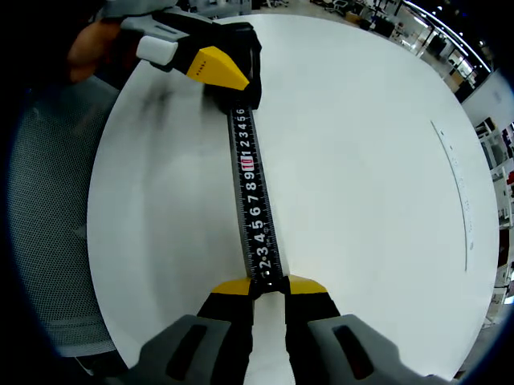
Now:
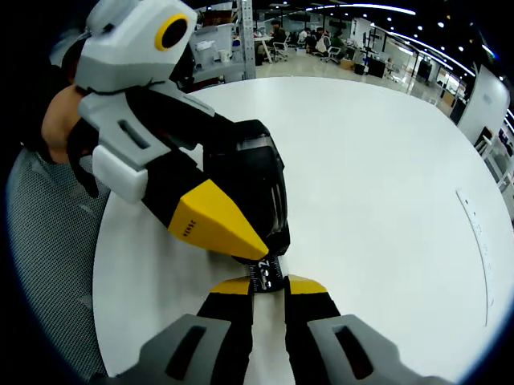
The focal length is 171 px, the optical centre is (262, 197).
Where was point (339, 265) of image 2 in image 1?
[306, 122]
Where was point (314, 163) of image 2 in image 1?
[291, 64]
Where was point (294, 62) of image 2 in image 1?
[295, 8]
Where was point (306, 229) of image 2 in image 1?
[279, 98]
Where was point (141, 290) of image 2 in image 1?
[139, 157]
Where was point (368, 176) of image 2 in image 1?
[338, 78]
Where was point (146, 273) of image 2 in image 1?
[145, 142]
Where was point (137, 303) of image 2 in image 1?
[133, 169]
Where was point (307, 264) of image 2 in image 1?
[279, 118]
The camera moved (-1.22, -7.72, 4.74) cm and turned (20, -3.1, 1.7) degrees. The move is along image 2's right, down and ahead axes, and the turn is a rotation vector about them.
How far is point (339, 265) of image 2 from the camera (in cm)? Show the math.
Match in image 1: (306, 122)
Lens distortion: too large to triangulate
Estimated depth ≈ 12.7 cm
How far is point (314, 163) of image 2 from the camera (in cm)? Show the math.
Match in image 1: (291, 64)
Lens distortion: too large to triangulate
Estimated depth ≈ 19.3 cm
